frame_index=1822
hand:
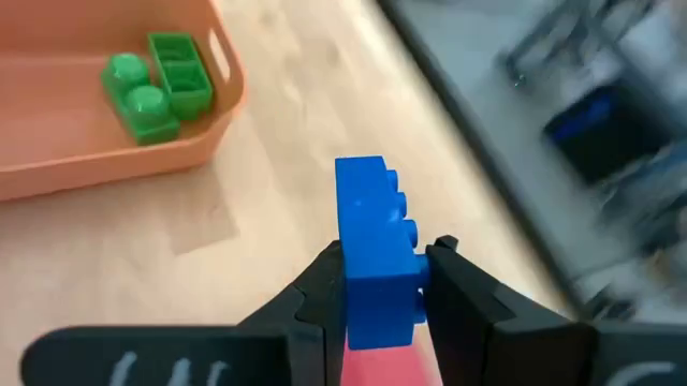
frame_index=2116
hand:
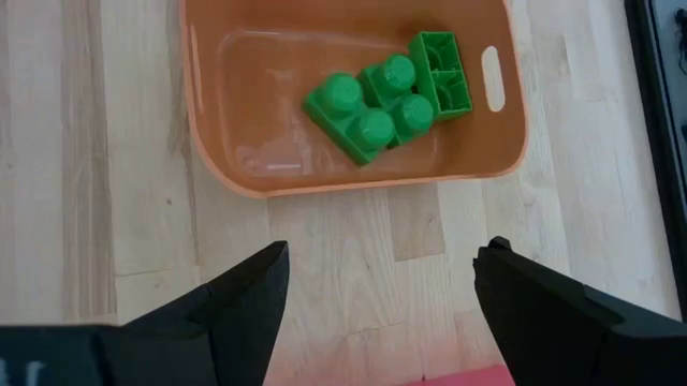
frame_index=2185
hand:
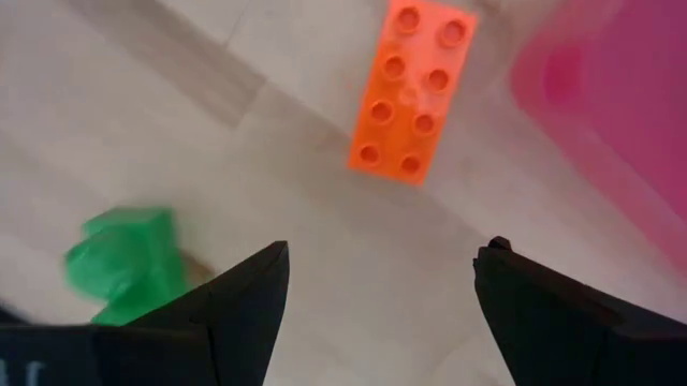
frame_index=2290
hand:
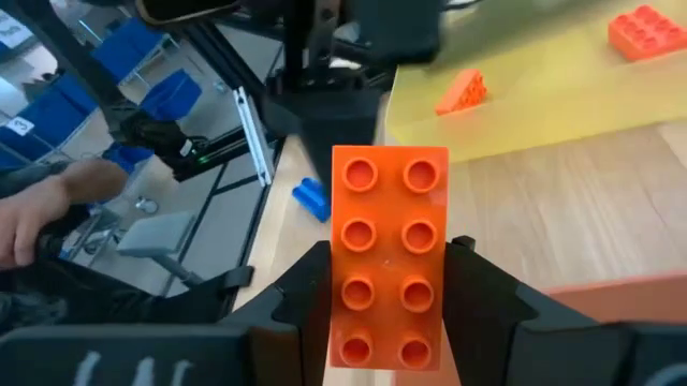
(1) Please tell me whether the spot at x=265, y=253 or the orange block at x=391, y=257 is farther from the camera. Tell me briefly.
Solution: the spot at x=265, y=253
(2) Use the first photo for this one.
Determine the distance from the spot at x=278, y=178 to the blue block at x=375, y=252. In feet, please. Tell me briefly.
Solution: approx 0.7 ft
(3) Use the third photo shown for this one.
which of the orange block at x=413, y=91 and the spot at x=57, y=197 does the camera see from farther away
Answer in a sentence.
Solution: The spot at x=57, y=197 lies farther out.
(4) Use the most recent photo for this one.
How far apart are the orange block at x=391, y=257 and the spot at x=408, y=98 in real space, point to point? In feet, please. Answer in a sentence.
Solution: That's roughly 1.0 ft.
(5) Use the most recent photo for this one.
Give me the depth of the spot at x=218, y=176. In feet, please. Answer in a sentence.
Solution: The spot at x=218, y=176 sits about 9.3 ft away.
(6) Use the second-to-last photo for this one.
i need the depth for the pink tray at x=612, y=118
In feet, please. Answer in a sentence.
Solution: The pink tray at x=612, y=118 sits about 0.5 ft away.
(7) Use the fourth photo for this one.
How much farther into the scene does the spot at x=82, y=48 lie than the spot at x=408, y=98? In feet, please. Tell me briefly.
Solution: 0.4 ft.
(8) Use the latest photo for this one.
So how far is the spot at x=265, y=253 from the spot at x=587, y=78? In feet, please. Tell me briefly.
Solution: Around 1.2 ft, point to point.
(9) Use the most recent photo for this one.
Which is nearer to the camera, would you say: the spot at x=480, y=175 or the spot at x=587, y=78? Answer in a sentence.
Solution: The spot at x=587, y=78 is nearer.
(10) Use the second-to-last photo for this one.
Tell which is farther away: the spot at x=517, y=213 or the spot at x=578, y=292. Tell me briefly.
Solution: the spot at x=517, y=213
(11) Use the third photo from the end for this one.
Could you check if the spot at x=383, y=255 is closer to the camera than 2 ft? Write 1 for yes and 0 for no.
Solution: 1
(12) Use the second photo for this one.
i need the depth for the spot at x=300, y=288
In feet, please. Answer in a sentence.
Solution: The spot at x=300, y=288 sits about 0.8 ft away.
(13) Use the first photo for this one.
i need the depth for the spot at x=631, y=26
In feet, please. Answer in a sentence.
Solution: It's about 7.4 ft away.
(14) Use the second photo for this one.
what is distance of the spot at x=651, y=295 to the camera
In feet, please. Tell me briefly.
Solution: Maybe 1.2 ft.
